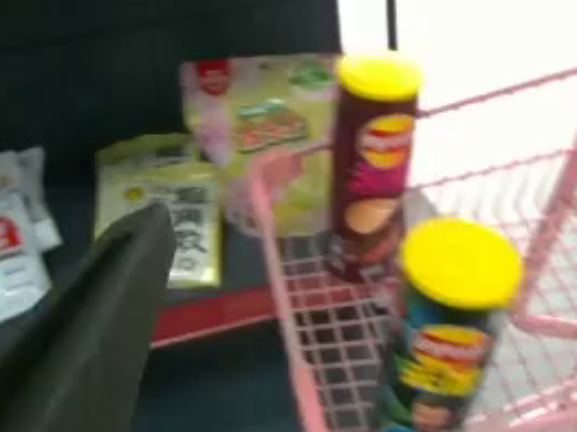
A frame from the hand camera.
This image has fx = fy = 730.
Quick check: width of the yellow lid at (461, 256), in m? 0.063 m
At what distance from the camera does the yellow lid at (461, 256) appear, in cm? 39.2 cm
